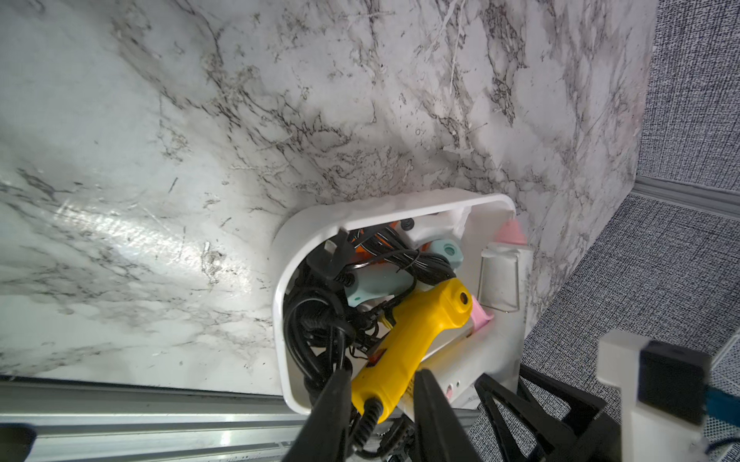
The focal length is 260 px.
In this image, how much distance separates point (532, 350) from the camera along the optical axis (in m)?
0.687

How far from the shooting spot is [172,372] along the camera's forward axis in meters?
0.197

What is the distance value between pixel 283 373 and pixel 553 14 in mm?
391

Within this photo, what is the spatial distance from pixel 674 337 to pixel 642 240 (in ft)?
0.698

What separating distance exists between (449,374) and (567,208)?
17.74 inches

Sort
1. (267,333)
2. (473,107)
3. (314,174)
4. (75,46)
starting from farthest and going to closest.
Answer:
(473,107), (267,333), (314,174), (75,46)

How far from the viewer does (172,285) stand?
0.567ft

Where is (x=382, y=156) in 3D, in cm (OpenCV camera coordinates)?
(0.4, -6.4, 22.1)

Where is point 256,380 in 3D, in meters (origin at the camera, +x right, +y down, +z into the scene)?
(-0.115, 0.129, 0.245)

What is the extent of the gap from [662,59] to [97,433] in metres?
0.849

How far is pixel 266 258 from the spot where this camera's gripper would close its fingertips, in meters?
0.142

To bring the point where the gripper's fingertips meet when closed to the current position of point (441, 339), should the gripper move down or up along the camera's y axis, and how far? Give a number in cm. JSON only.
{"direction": "down", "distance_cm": 2.6}

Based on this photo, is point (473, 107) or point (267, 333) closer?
point (267, 333)

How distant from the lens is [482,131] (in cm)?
27.8

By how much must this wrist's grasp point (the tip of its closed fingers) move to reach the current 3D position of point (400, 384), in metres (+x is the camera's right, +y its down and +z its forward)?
(0.013, 0.029, 0.052)

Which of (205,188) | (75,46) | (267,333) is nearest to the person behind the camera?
(75,46)

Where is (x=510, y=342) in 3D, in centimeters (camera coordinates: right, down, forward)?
(11.6, 8.7, 22.7)

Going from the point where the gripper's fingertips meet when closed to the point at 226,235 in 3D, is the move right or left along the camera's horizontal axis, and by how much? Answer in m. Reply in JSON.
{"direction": "left", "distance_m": 0.105}

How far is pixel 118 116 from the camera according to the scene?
0.129 meters

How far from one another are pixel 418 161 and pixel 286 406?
28.3 centimetres

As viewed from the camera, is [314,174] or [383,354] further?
[314,174]

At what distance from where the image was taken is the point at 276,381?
0.259 meters

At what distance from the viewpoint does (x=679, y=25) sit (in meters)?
0.403

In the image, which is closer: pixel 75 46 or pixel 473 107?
pixel 75 46

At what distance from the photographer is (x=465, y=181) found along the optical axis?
295mm

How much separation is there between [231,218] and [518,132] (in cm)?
32.0

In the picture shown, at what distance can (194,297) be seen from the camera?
18.4 centimetres
